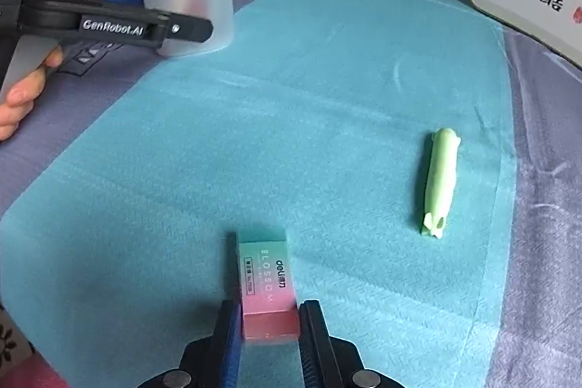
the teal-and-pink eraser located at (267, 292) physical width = 1.9 centimeters
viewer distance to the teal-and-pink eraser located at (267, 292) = 12.6 centimeters
